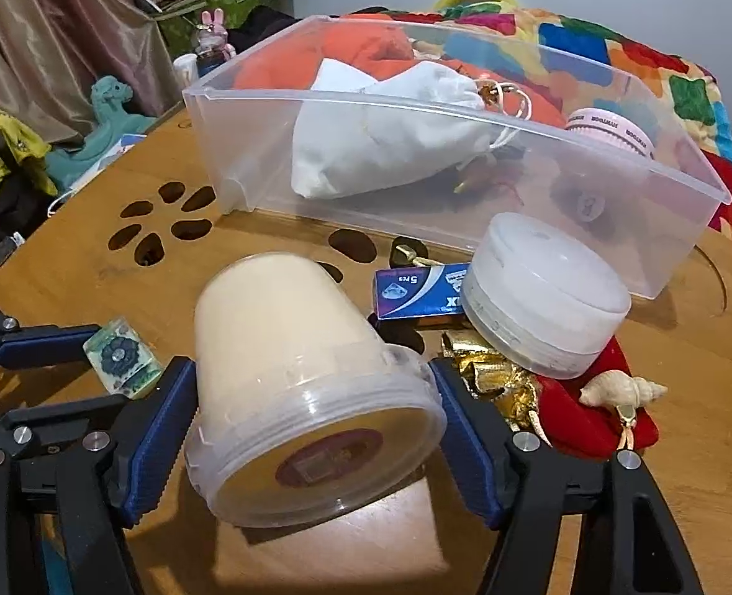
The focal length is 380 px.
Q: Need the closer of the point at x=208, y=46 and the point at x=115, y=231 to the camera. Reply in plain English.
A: It looks like the point at x=115, y=231 is nearer.
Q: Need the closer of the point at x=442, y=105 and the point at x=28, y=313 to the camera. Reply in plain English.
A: It looks like the point at x=442, y=105 is nearer.
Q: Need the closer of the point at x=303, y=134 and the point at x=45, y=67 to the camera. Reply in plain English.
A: It looks like the point at x=303, y=134 is nearer.
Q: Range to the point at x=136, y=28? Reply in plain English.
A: About 47.7 in from the camera.
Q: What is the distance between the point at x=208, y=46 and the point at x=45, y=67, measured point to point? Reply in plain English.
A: Straight line: 38.8 in.
